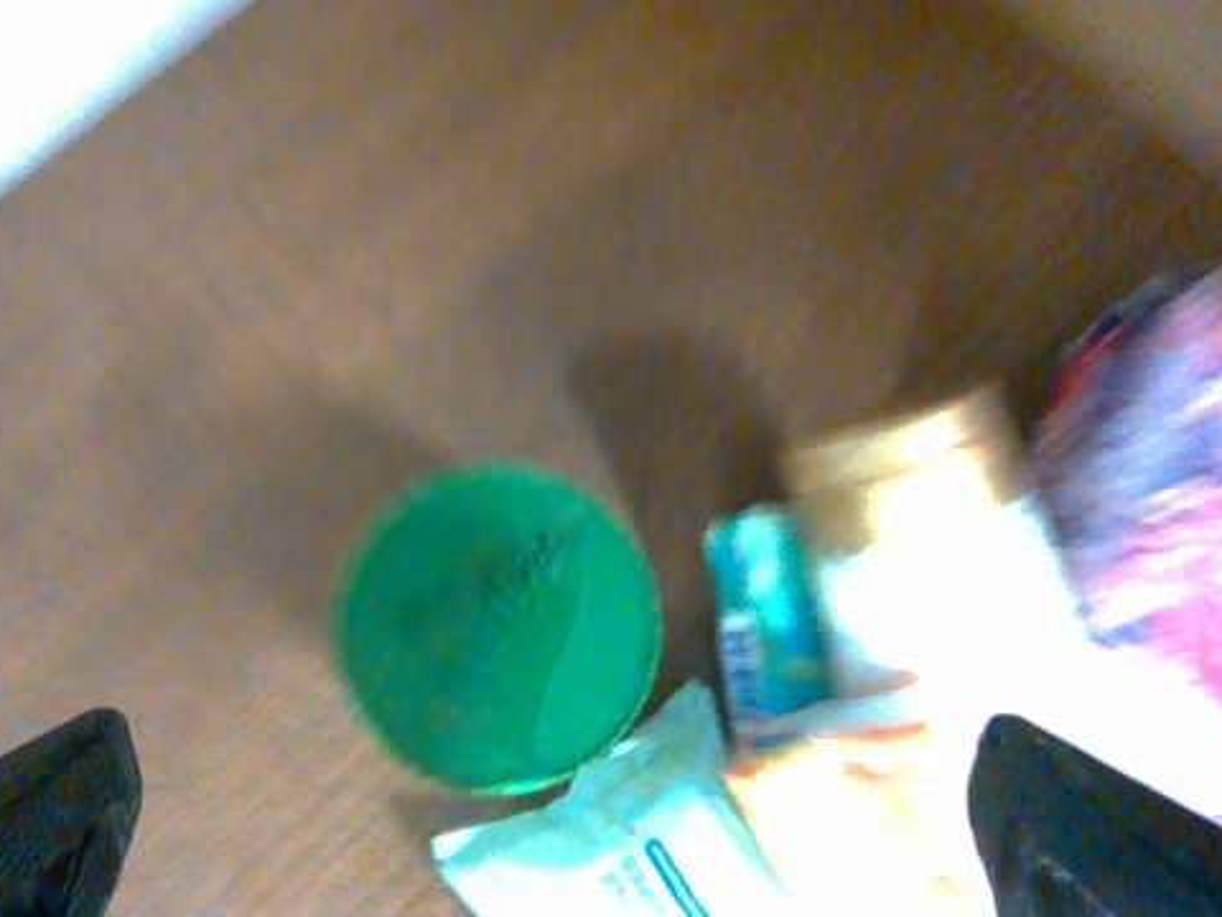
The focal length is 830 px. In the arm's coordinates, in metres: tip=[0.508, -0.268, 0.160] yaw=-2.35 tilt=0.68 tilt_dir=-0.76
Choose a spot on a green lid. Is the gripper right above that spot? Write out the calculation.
Green lid: pixel (497, 607)
Going straight down, the gripper lands at: (551, 722)
Offset right in the picture ≈ -0.012 m
Offset up in the picture ≈ 0.023 m
Picture right, in the arm's axes = (cos(yaw), sin(yaw)) = (cos(-2.35), sin(-2.35)) = (-0.703, -0.711)
Picture up, in the arm's axes = (-sin(yaw), cos(yaw)) = (0.711, -0.703)
Move = offset right * picture right + offset up * picture up = -0.012 * (-0.703, -0.711) + 0.023 * (0.711, -0.703) = (0.025, -0.008) m
Target = tip + move = (0.508, -0.268) + (0.025, -0.008) = (0.533, -0.276) m
Distance to move = sqrt(0.025^2 + (-0.008)^2) = 0.026 m
Lined up (within 0.02 m)? 0.026 >= 0.02, so no
